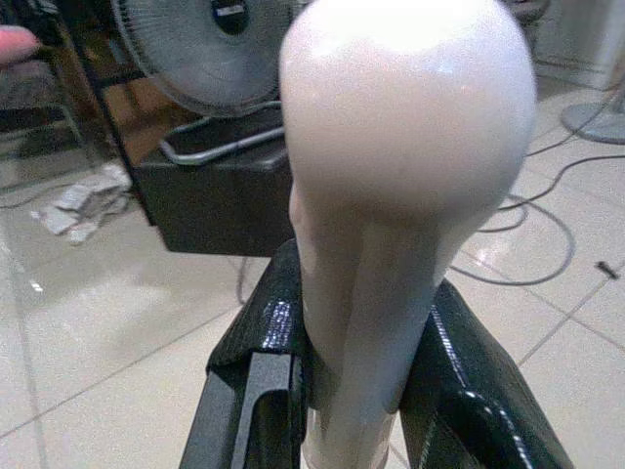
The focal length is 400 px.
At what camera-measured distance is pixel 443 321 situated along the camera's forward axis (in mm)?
63

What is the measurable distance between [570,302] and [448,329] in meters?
1.02

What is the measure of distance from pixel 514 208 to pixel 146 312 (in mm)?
1028

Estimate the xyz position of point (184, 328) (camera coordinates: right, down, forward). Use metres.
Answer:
(-0.299, 0.213, 0.900)

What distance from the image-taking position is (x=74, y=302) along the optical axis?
972mm

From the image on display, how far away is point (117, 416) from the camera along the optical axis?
0.77 m

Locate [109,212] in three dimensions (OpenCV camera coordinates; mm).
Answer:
(-631, -69, 1210)

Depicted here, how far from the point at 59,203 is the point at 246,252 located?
2.063ft

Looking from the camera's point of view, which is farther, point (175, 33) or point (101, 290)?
point (101, 290)

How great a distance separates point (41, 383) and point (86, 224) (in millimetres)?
501

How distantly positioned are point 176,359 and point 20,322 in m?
0.41

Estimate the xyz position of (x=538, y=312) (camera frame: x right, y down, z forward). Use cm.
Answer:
(49.7, 17.2, 88.4)

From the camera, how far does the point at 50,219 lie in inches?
47.25

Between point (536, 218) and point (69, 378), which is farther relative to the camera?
point (536, 218)

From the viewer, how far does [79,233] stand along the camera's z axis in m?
1.15

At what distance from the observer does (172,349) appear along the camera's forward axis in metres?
0.86

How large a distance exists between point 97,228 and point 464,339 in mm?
1304

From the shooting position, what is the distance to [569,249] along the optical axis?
39.99 inches

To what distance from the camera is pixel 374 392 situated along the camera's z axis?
67 mm

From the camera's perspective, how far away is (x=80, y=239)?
1138 mm
